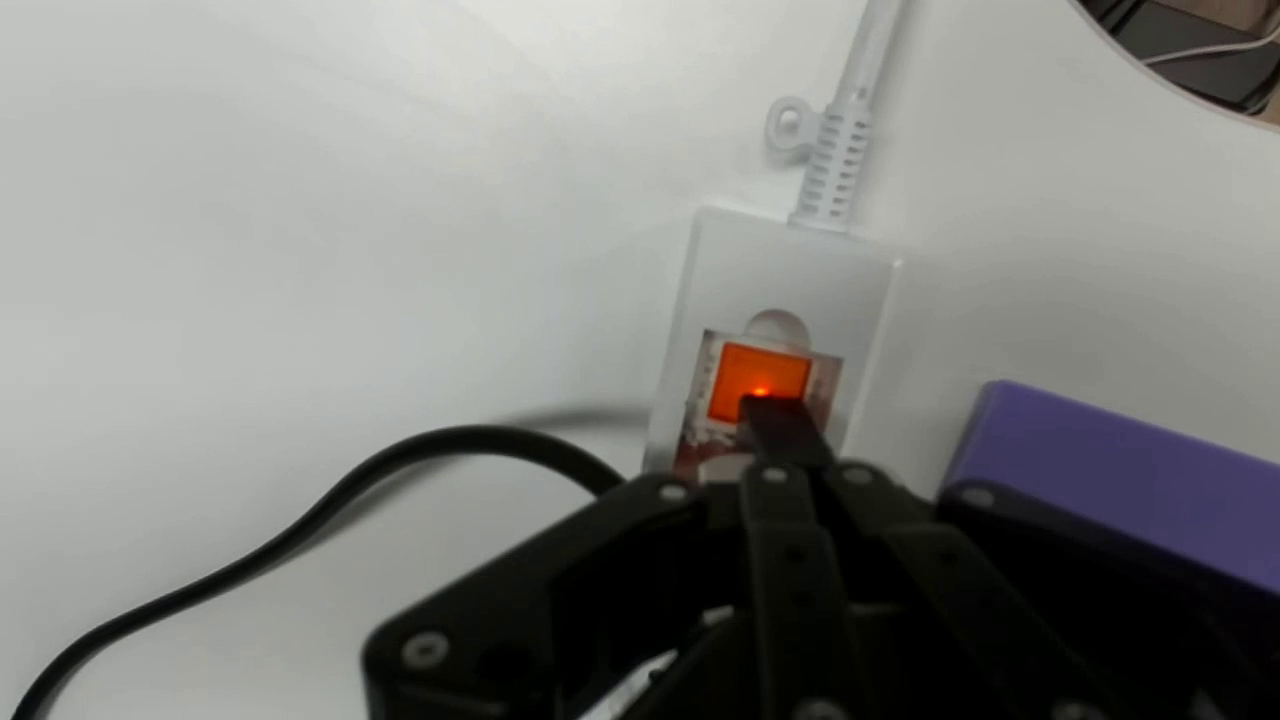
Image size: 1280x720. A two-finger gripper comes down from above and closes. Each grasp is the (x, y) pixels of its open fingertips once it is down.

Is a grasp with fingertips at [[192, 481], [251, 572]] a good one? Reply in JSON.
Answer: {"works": false, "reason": "slips"}

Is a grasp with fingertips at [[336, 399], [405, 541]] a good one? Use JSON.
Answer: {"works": true}

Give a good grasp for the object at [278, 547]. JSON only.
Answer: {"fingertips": [[367, 406], [421, 498]]}

